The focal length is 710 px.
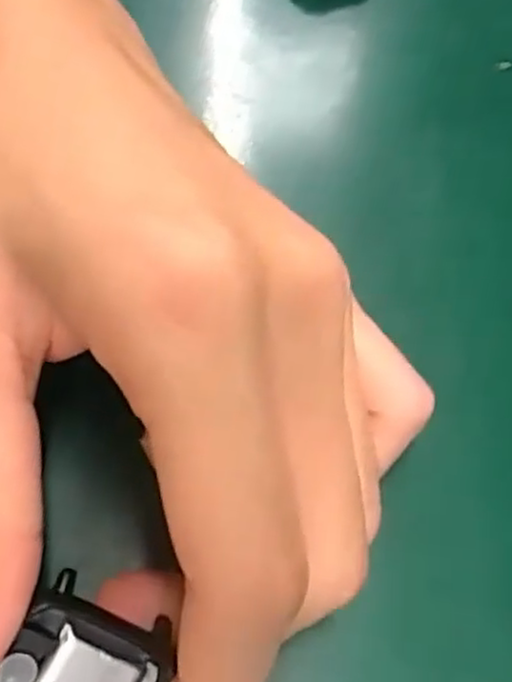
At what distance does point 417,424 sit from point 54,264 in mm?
87

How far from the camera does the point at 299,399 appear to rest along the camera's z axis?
0.391 feet

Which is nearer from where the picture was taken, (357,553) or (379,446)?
(357,553)

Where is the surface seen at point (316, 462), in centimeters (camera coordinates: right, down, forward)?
(0.9, 2.0, 12.2)

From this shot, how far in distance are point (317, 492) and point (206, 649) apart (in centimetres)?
3.0

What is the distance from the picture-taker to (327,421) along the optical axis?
124mm

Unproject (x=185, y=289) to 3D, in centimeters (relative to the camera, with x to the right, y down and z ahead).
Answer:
(-1.1, -0.8, 10.5)

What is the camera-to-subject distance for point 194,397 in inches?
4.25

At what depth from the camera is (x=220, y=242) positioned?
0.108m

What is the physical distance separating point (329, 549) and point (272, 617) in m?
0.017

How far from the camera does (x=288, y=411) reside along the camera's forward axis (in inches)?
4.61

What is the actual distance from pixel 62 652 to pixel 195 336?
0.220 feet

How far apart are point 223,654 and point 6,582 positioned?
0.038 meters

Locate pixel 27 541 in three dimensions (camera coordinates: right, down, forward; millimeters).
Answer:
(-40, 35, 123)

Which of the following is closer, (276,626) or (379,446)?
(276,626)

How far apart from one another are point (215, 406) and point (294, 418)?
0.016 metres

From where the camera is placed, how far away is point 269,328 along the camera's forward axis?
4.48 inches

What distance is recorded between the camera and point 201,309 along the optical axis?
106 mm

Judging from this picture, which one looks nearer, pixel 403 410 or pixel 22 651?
pixel 22 651

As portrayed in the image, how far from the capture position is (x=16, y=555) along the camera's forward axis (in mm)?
121

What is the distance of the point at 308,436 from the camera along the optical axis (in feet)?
0.396
